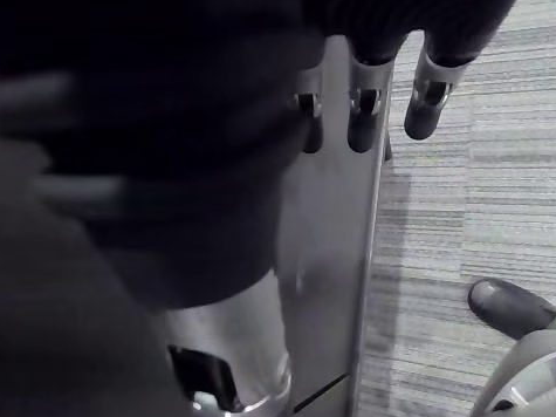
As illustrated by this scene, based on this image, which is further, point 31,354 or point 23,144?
point 31,354

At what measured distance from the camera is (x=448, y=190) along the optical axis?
1.838 ft

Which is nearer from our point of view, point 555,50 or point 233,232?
point 233,232

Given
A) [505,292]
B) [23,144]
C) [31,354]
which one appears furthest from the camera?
[505,292]

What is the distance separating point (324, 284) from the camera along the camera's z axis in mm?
219

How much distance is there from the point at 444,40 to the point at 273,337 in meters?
0.09

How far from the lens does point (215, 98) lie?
53 millimetres

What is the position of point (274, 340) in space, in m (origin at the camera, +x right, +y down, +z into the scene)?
(-0.001, 0.029, 0.075)

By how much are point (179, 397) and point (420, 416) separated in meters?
0.51

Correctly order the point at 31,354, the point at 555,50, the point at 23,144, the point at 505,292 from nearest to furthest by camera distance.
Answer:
the point at 23,144 < the point at 31,354 < the point at 505,292 < the point at 555,50

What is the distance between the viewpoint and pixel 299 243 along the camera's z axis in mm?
188

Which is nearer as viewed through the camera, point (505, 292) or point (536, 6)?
point (505, 292)

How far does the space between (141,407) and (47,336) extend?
0.121 feet

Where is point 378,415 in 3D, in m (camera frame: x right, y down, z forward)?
(0.156, 0.320, 0.510)

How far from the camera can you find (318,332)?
22.3 cm

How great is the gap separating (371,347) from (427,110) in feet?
1.59

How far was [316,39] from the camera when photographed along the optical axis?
66 millimetres

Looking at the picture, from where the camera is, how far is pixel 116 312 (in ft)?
0.32

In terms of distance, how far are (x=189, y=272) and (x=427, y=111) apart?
0.412 feet

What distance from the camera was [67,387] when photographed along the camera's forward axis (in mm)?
88

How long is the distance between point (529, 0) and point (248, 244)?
2.545 feet

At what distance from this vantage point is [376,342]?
0.54 metres

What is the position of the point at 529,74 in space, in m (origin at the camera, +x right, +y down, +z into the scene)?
(0.411, -0.219, 0.558)
